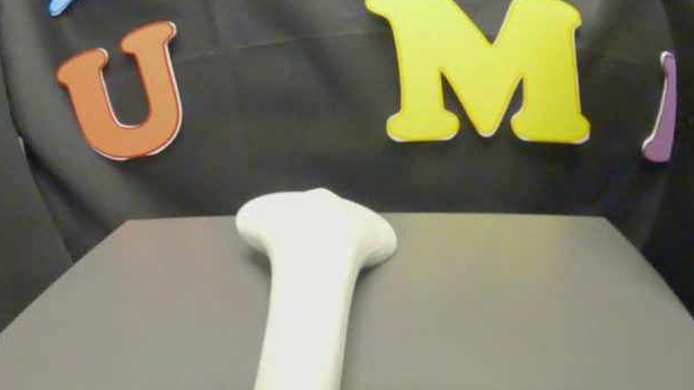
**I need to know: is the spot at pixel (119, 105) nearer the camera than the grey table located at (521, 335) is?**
no

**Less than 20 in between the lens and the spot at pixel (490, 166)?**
no

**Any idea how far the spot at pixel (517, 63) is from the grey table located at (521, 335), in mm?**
522 mm

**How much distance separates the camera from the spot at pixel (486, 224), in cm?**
29.3 cm

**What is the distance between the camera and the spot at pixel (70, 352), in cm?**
15.2 cm

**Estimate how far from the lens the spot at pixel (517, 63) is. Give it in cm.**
51.6 cm

